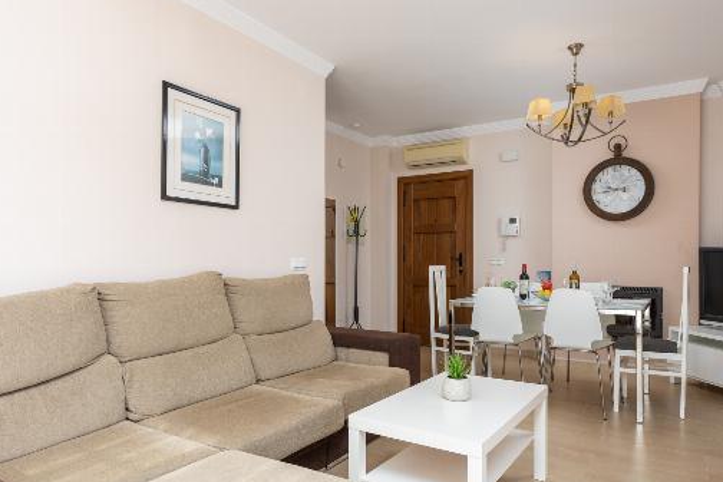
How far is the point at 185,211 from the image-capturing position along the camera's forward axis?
296cm

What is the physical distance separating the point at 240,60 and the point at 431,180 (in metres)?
3.33

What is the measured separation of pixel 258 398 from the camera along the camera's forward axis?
234 centimetres

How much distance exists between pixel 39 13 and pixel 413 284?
4741 millimetres

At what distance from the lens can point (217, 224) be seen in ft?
10.3

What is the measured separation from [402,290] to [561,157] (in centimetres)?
245

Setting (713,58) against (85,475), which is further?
(713,58)

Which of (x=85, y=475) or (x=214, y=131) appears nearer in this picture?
(x=85, y=475)

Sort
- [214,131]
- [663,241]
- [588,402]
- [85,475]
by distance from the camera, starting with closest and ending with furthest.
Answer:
[85,475] < [214,131] < [588,402] < [663,241]

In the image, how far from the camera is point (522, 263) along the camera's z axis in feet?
18.1

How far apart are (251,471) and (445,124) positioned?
16.6ft

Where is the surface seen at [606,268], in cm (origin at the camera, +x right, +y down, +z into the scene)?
(240, 28, 486)

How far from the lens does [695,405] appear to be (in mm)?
3587

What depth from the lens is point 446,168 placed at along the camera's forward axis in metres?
6.13

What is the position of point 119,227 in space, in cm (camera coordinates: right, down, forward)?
(-124, -6, 260)

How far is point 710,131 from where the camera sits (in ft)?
15.2

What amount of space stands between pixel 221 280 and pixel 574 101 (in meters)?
2.63

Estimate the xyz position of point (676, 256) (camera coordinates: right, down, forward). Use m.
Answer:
(2.89, 0.14, 4.55)

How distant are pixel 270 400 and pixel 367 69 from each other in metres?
2.98

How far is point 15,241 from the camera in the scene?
2.19 metres

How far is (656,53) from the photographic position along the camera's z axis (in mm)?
3919

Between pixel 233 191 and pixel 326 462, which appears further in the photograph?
pixel 233 191

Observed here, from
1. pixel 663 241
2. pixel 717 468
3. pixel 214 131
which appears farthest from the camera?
pixel 663 241
